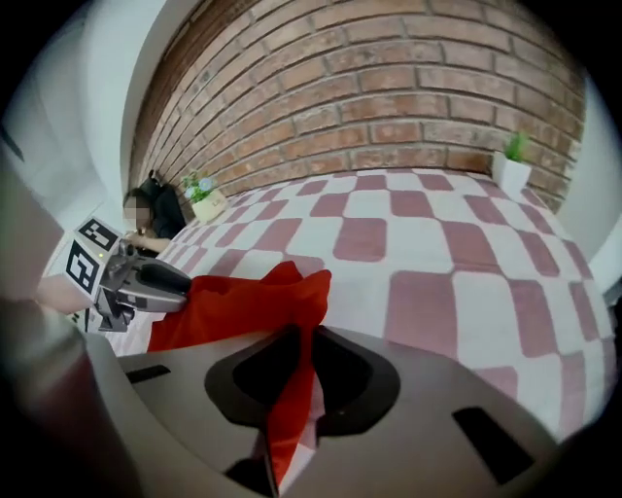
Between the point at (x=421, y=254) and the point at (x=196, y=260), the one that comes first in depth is the point at (x=421, y=254).
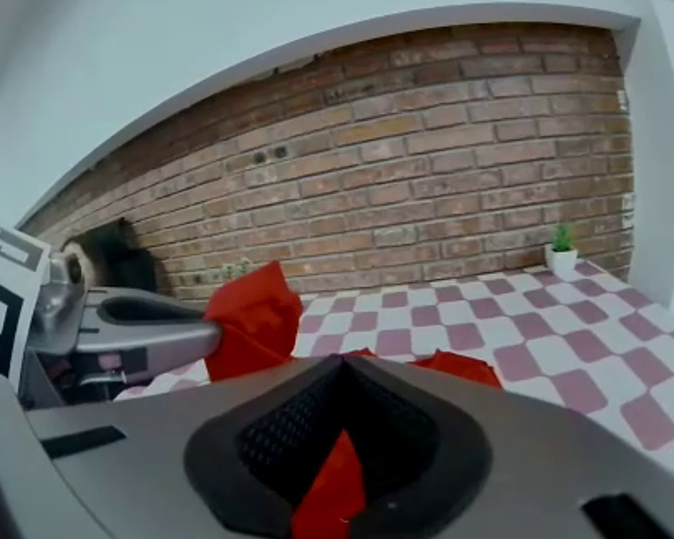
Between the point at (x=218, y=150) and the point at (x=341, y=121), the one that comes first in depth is the point at (x=341, y=121).
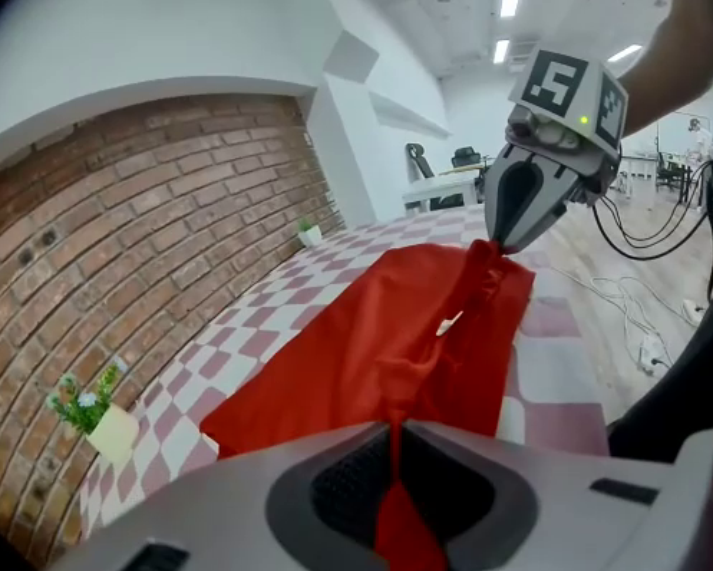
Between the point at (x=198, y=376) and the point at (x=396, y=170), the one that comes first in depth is the point at (x=198, y=376).
